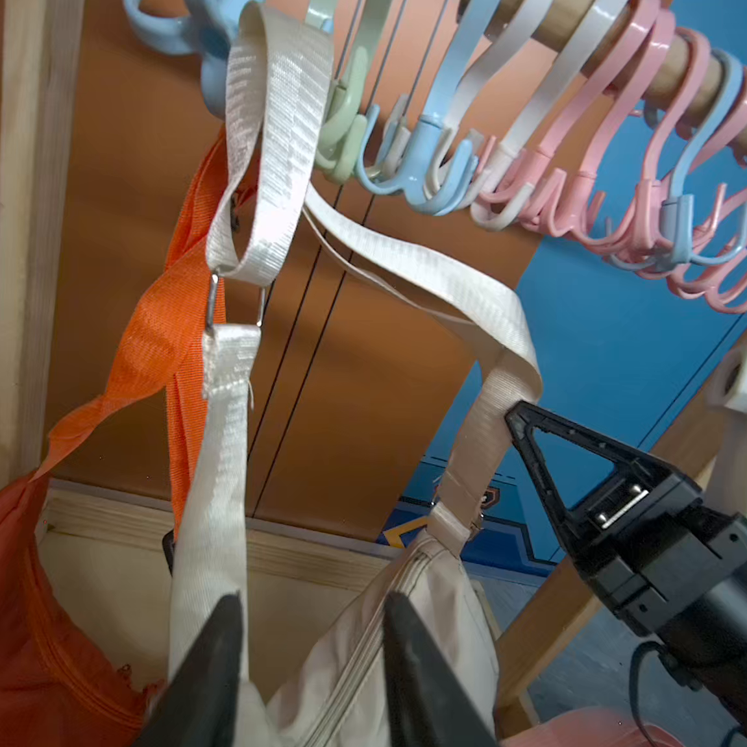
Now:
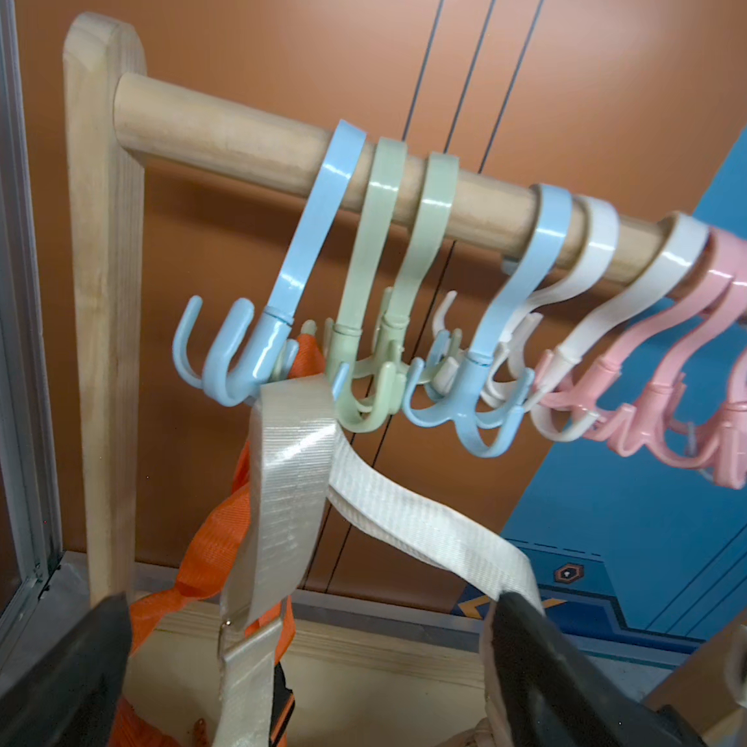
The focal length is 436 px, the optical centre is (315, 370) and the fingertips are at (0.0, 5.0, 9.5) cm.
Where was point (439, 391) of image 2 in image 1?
[391, 167]
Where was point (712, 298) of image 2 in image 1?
[631, 55]
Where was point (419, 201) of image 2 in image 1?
out of view
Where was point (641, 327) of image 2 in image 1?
[571, 106]
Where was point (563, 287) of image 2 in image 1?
[510, 29]
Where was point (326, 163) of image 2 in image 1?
out of view
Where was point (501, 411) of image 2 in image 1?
[445, 191]
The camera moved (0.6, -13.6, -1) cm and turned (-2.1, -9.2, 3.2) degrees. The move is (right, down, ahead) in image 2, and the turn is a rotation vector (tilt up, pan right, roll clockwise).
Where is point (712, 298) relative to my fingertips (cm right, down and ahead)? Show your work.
In image 1: (631, 55)
Lens distortion: small
Without the rotation = (631, 55) rotated by (2.1, 9.2, -3.2) degrees = (743, -42)
Parallax in y = -42 - 298 = -340 px
Pixels from centre = -42 - 370 = -412 px
Depth = (focal length * move down - pixels from centre * move ahead) / parallax = (436 * (-13.6) - (-412) * (-1)) / (-340) = (-5929.6 - 412) / (-340) = -6341.6 / (-340) = 18.7 cm
Right of the camera ≈ 17.1 cm
Down from the camera ≈ -2.9 cm
From the fingertips = (right, down, depth) - fingertips = (17.1, -2.9, 18.7) - (0.0, 5.0, 9.5) = (17.1, -7.9, 9.2) cm
If I closed now, would that point be between the fingertips? no
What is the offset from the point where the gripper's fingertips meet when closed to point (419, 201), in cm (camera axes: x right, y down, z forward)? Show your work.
In image 1: out of view, so can't triangulate
Estimated depth ≈ 18.7 cm
Right of the camera ≈ 4.5 cm
Down from the camera ≈ -6.8 cm
From the fingertips = (right, down, depth) - fingertips = (4.5, -6.8, 18.7) - (0.0, 5.0, 9.5) = (4.5, -11.8, 9.2) cm
If I closed now, would that point be between the fingertips? no
